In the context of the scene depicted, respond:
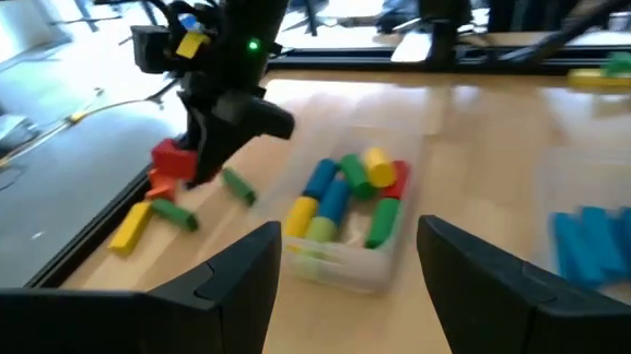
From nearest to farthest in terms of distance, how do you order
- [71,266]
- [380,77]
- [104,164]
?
1. [71,266]
2. [380,77]
3. [104,164]

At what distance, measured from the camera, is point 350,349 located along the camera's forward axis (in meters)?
0.318

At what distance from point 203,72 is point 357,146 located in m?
0.284

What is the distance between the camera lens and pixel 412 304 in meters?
0.339

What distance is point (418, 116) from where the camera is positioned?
1.857 feet

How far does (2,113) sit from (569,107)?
387.9cm

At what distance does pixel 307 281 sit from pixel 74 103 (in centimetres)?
354.6

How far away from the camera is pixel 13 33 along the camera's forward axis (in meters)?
3.707

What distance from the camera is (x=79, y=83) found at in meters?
3.384

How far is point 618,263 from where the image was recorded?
0.983ft

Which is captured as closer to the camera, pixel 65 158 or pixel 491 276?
pixel 491 276

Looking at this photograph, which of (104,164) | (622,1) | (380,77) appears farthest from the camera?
(104,164)

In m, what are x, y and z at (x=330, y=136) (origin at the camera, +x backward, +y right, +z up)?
(-0.564, 0.024, 0.065)

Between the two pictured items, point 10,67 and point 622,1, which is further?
point 10,67

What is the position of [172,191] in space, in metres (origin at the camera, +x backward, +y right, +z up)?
(-0.502, -0.206, -0.021)

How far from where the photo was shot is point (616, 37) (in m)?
0.616

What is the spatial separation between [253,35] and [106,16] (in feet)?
13.784

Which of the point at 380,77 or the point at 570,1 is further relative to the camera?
the point at 570,1

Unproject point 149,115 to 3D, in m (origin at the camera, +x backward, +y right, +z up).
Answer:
(-2.695, -1.291, 0.480)

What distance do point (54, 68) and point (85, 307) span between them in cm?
486.5

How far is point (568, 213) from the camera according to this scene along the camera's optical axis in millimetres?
386

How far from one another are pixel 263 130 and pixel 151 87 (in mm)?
3249

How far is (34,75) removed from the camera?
3.668 metres
